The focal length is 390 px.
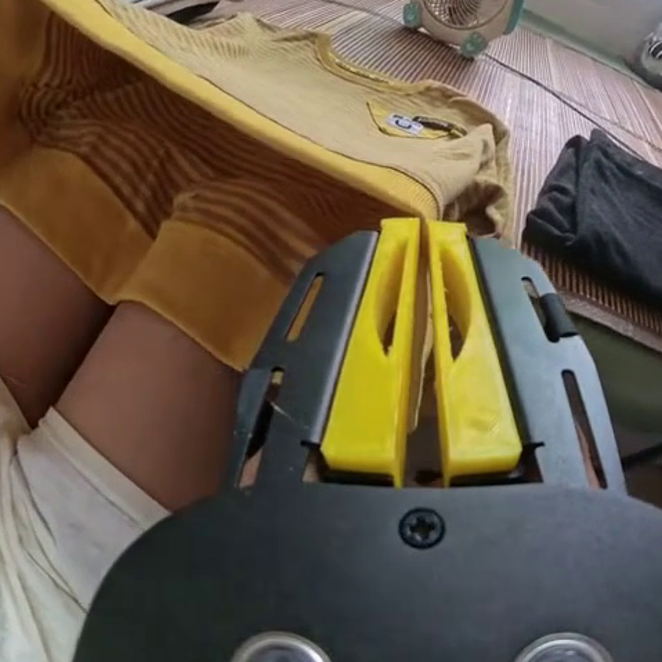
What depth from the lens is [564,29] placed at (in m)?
1.222

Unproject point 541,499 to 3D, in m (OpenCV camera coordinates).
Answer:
(0.029, 0.027, 0.050)

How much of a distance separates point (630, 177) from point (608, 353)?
0.355 metres

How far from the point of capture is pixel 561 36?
3.706ft

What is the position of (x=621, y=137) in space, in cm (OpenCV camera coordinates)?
(69.4, -44.9, 67.3)

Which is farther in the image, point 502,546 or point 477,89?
point 477,89

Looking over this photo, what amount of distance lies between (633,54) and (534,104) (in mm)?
1341

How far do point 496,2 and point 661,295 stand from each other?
2.511 feet

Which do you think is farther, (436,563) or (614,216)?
(614,216)

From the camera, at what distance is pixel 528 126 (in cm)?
60.2

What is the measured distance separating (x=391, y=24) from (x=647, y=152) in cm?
74.9

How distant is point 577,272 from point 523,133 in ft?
1.097

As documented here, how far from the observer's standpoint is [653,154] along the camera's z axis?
2.202 feet

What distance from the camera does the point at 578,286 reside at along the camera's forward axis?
0.423 meters

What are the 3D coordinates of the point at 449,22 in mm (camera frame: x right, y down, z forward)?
(251, -731, 699)

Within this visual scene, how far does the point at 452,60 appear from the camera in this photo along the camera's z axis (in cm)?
71.2

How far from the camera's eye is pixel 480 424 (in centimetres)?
6.7

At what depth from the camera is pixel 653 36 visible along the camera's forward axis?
97.4 cm

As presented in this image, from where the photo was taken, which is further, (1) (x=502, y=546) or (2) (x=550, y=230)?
(2) (x=550, y=230)

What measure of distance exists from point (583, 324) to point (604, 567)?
1.490 feet

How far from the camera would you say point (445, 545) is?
5.0 cm

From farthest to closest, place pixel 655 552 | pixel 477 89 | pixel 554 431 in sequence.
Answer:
pixel 477 89
pixel 554 431
pixel 655 552

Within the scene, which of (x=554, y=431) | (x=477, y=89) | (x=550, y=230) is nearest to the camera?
(x=554, y=431)
